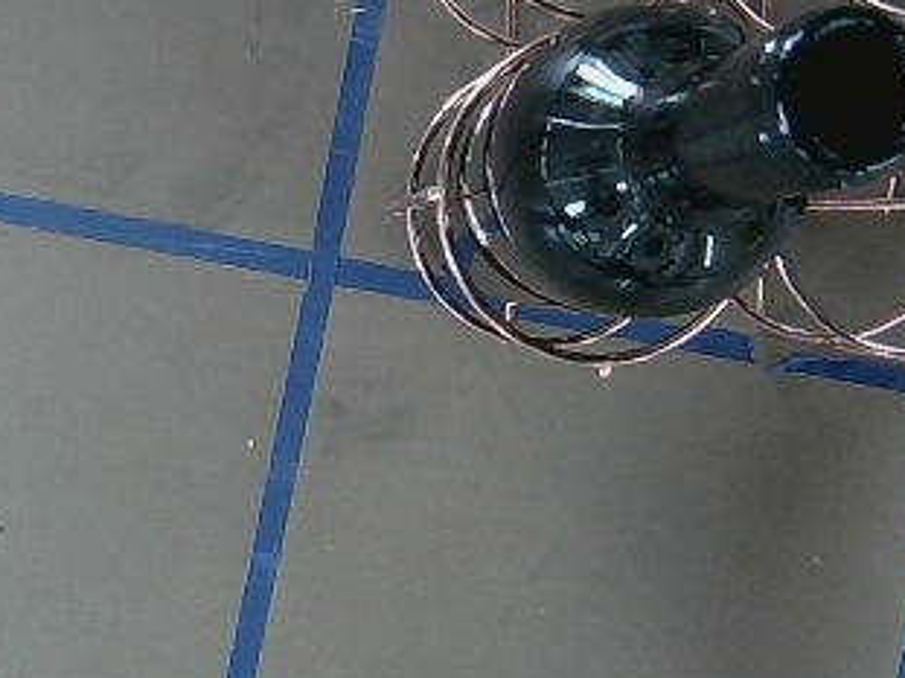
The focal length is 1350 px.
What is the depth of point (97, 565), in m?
0.47
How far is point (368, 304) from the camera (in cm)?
46.1
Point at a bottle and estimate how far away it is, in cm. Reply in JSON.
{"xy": [659, 144], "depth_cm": 26.9}
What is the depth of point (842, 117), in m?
0.21
